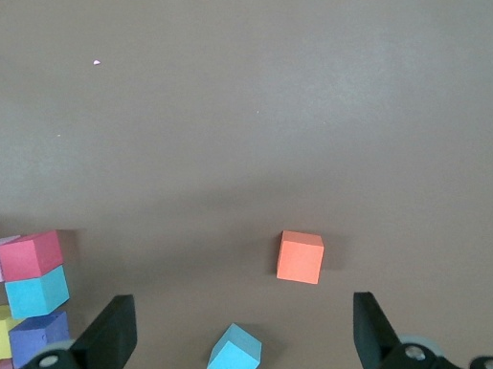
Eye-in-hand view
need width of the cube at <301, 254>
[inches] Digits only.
2.4
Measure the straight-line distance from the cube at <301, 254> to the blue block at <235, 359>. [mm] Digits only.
196
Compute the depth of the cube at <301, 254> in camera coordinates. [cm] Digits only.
55.0
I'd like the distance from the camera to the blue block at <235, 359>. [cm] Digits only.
56.8
